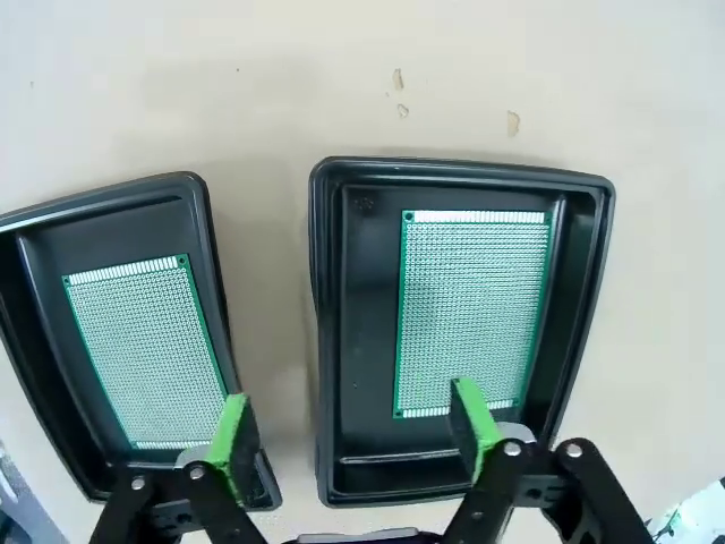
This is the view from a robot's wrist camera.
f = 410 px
What distance is the spot at x=499, y=104 from the camera at?
Answer: 17.2 centimetres
What distance is the spot at x=8, y=227 from the camera at?
Answer: 13.7 centimetres
What distance is the spot at x=434, y=425 from the camera at?
Answer: 22.9 centimetres
What distance is the spot at x=461, y=83 from the camera at?
Answer: 16.7 centimetres
What distance is the spot at x=663, y=139 from the camera at?
Answer: 18.4 centimetres
